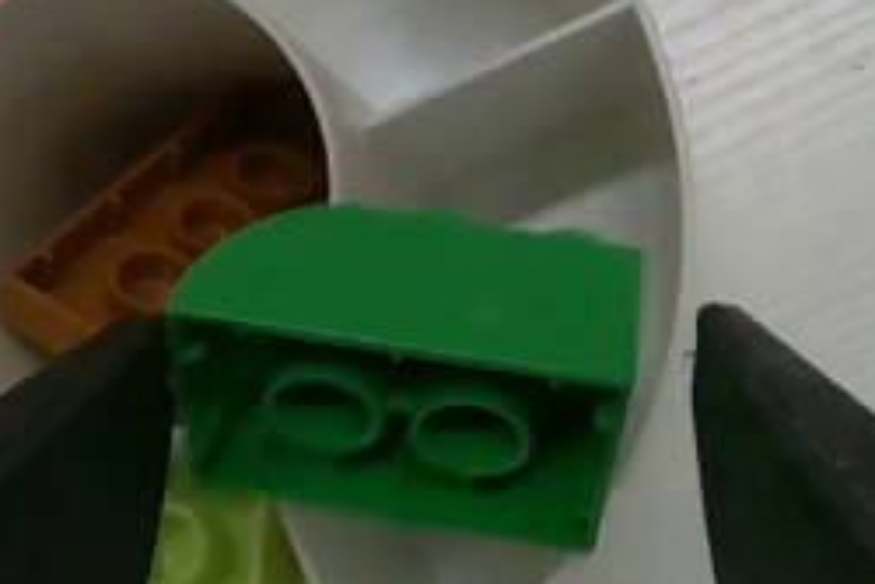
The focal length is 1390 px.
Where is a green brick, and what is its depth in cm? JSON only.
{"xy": [407, 365], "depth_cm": 14.8}
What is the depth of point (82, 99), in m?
0.204
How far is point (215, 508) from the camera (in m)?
0.205
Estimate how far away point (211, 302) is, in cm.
13.8
